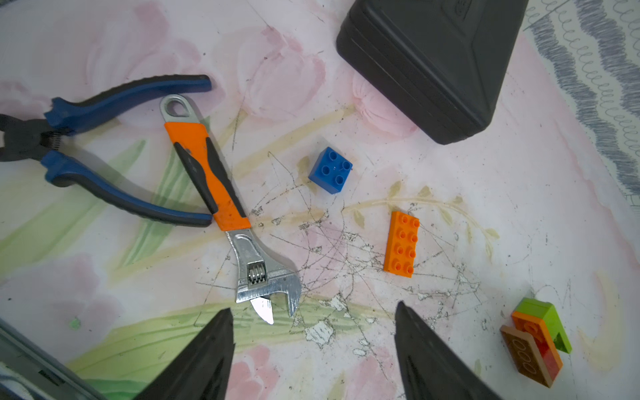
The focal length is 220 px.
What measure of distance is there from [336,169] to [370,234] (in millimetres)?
79

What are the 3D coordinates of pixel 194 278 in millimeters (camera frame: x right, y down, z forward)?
(-98, 64, 183)

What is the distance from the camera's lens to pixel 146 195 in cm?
17.8

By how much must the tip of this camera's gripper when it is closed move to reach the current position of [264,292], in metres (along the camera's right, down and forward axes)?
(-0.042, 0.026, 0.093)

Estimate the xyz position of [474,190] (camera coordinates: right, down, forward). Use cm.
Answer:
(22.1, -0.5, 31.1)

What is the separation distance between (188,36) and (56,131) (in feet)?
0.41

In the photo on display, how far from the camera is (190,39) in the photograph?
0.672 feet

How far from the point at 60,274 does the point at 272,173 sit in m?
0.17

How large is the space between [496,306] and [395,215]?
19.9cm

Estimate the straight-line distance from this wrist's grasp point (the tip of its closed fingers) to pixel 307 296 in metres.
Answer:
0.13

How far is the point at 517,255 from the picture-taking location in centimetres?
32.5

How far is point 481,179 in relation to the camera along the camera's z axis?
319 mm

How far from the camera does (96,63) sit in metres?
0.18

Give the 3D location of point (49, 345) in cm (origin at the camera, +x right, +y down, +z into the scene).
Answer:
(-17.9, 9.5, 15.0)

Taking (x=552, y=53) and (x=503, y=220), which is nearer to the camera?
(x=503, y=220)

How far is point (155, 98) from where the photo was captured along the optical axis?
0.618ft

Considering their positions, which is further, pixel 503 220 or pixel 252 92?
pixel 503 220

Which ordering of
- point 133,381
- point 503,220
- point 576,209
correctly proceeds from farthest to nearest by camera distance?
point 576,209
point 503,220
point 133,381

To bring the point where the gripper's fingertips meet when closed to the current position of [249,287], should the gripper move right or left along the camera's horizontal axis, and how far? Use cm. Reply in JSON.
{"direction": "left", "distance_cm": 5.4}

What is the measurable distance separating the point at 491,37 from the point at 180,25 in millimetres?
330

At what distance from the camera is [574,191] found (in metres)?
0.40

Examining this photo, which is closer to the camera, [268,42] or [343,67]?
[268,42]

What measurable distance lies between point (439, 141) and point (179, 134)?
29.1cm

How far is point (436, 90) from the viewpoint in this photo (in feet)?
0.75

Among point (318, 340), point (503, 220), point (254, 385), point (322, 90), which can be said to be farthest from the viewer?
point (503, 220)

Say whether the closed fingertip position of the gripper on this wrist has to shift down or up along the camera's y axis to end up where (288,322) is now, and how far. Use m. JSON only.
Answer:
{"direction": "down", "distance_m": 0.059}

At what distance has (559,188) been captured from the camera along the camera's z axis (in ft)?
1.26
